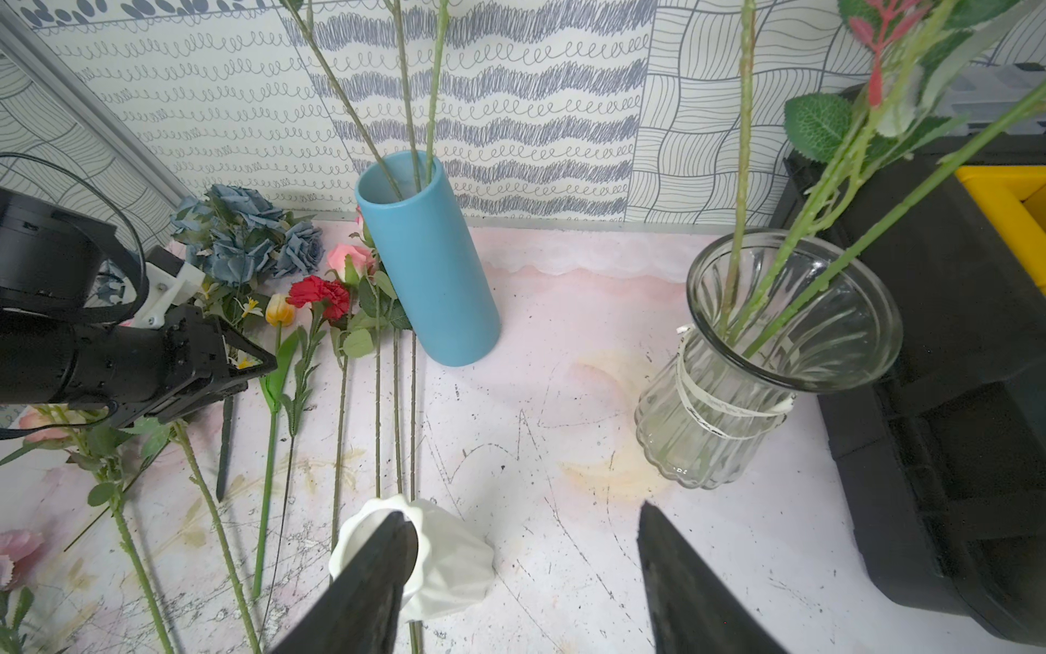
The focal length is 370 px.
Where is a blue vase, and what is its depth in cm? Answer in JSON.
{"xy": [419, 230], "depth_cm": 28.5}
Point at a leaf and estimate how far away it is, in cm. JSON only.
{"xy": [819, 112], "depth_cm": 19.8}
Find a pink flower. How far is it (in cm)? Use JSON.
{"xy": [350, 273], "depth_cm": 48.4}
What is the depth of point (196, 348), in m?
0.305
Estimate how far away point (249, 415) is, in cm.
43.6
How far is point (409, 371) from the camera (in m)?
0.443
